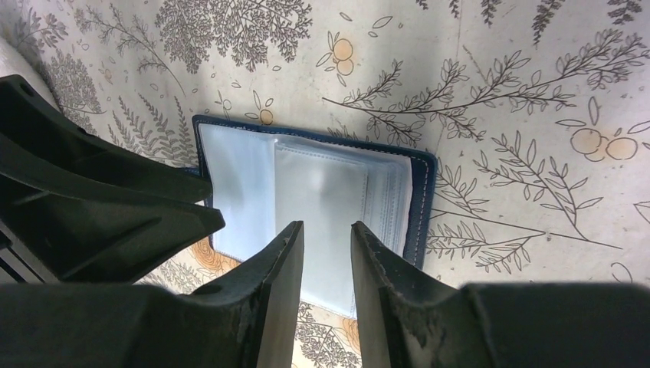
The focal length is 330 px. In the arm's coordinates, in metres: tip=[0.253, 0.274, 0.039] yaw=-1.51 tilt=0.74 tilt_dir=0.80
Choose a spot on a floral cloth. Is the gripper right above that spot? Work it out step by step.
Floral cloth: at (497, 83)
Going straight down, the gripper lands at: (353, 208)
Gap right in the image ≈ 0.057 m
Gap up in the image ≈ 0.062 m
Image right, in the arm's axes = (cos(yaw), sin(yaw)) = (cos(-1.51), sin(-1.51)) = (0.061, -0.998)
Image up, in the arm's axes = (-sin(yaw), cos(yaw)) = (0.998, 0.061)
Move = gap right × image right + gap up × image up = 0.057 × (0.061, -0.998) + 0.062 × (0.998, 0.061) = (0.065, -0.053) m
New position = tip + move = (0.253, 0.274) + (0.065, -0.053) = (0.318, 0.221) m
Length of the move = √(0.065² + (-0.053)²) = 0.084 m
Lined up (within 0.02 m)? 0.084 ≥ 0.02, so no
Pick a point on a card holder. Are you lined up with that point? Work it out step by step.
Card holder: at (287, 174)
Going straight down, the gripper lands at: (353, 208)
Gap right in the image ≈ -0.042 m
Gap up in the image ≈ 0.012 m
Image right, in the arm's axes = (cos(yaw), sin(yaw)) = (cos(-1.51), sin(-1.51)) = (0.061, -0.998)
Image up, in the arm's axes = (-sin(yaw), cos(yaw)) = (0.998, 0.061)
Move = gap right × image right + gap up × image up = -0.042 × (0.061, -0.998) + 0.012 × (0.998, 0.061) = (0.009, 0.043) m
New position = tip + move = (0.253, 0.274) + (0.009, 0.043) = (0.262, 0.317) m
Length of the move = √(0.009² + 0.043²) = 0.044 m
Lined up (within 0.02 m)? 0.044 ≥ 0.02, so no
